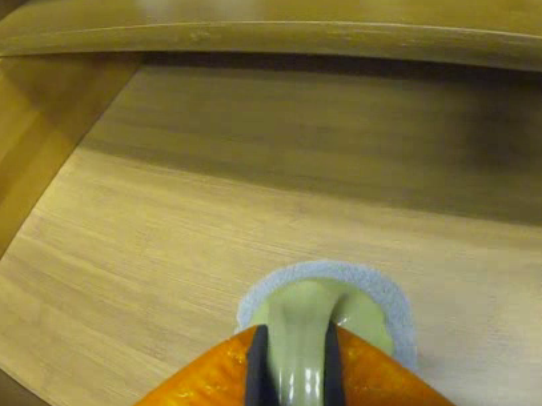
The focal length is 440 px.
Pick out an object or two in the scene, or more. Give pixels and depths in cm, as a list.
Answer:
- wooden drawer (376, 222): 20.6 cm

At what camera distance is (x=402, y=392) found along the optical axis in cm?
10.0

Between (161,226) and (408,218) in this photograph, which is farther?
(161,226)

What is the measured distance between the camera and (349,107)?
251 mm

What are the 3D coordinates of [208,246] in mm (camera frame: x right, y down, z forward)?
(-33, 26, 224)

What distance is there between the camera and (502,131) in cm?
21.3

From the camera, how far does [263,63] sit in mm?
295

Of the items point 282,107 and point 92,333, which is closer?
point 92,333

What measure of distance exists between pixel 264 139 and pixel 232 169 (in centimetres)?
2.9

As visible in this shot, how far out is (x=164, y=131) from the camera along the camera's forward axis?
0.28m

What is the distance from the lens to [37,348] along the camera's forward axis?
8.40 inches

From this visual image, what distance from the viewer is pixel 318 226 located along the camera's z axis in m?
0.21

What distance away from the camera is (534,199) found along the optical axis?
0.19 m

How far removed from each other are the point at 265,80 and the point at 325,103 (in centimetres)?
5.1

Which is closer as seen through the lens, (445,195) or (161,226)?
(445,195)

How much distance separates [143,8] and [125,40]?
0.080 ft

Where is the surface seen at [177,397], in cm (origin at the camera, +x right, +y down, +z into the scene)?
(-2.5, 5.8, 10.2)
